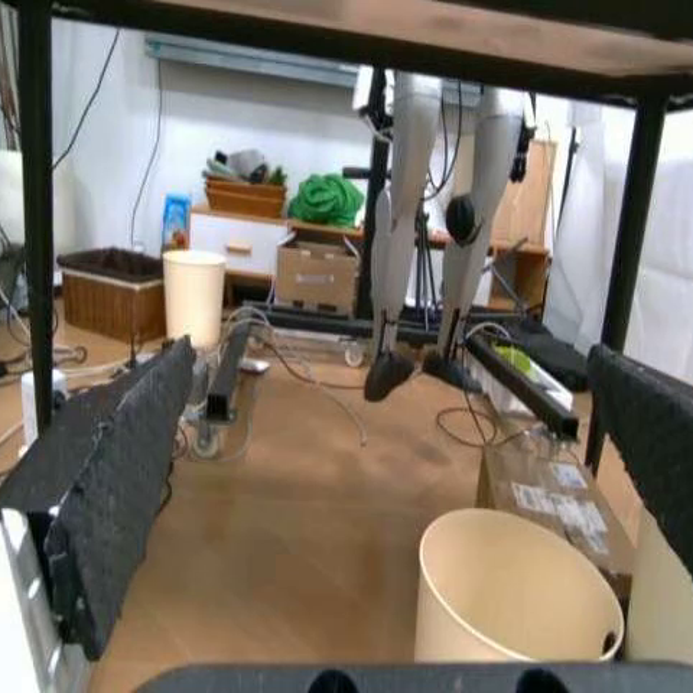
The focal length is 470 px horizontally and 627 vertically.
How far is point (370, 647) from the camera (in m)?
0.798
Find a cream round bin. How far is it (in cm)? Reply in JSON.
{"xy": [519, 589], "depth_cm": 63.9}
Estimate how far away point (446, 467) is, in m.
1.371
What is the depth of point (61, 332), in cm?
187.7
